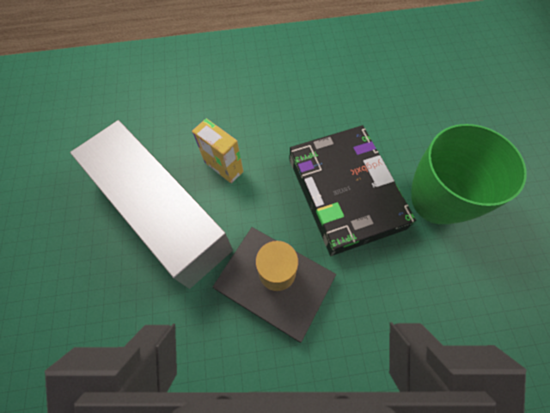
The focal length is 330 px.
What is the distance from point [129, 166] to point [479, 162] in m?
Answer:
0.371
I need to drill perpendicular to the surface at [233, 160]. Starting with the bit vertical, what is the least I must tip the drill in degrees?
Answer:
90
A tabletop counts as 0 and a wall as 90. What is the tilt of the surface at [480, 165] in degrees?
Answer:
81
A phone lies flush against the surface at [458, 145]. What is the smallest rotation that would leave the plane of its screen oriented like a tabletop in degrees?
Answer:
84
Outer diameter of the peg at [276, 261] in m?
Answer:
0.038
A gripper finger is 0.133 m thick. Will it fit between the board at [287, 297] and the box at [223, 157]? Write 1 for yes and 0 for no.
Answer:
0
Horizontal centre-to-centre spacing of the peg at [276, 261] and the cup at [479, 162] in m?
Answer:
0.206
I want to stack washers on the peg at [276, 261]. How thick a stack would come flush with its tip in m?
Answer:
0.046
